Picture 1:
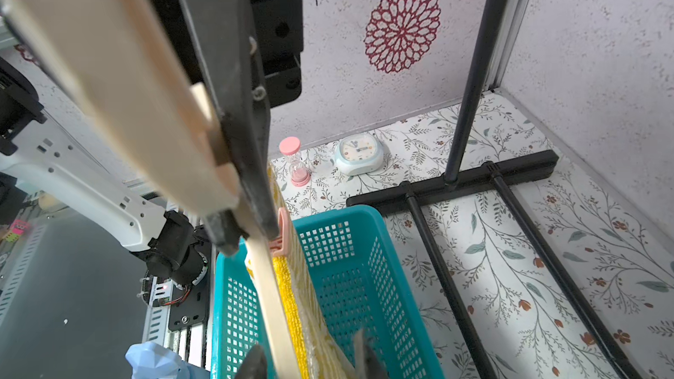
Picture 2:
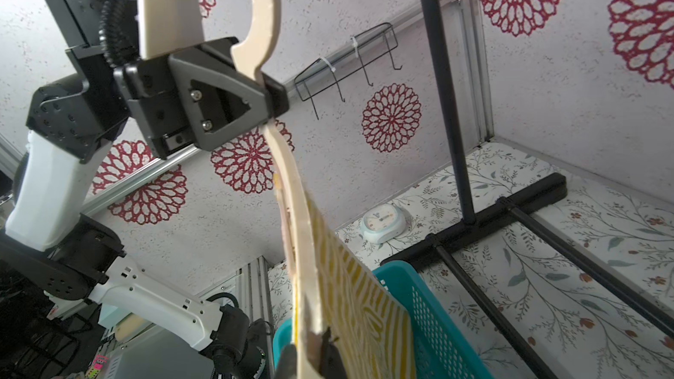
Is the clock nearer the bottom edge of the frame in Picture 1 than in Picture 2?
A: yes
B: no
B

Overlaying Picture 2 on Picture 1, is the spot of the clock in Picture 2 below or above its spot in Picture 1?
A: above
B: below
B

